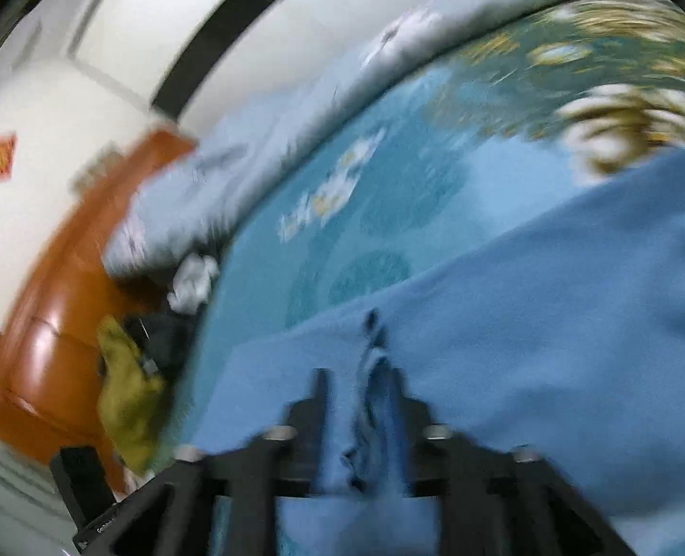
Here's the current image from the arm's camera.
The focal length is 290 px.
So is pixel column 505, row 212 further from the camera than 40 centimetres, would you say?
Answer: nope
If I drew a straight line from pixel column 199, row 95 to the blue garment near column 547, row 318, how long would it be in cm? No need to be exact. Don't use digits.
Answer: two hundred five centimetres
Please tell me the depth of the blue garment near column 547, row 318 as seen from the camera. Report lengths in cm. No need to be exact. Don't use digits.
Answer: eleven centimetres
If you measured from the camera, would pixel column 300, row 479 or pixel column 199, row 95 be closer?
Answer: pixel column 300, row 479
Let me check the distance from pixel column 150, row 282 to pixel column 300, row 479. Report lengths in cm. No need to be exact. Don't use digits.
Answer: one hundred eight centimetres
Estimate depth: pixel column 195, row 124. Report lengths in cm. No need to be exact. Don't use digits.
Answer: one hundred fifty-nine centimetres
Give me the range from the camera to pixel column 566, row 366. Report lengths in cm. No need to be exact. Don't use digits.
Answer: ten centimetres
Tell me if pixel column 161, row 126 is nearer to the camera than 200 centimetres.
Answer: yep
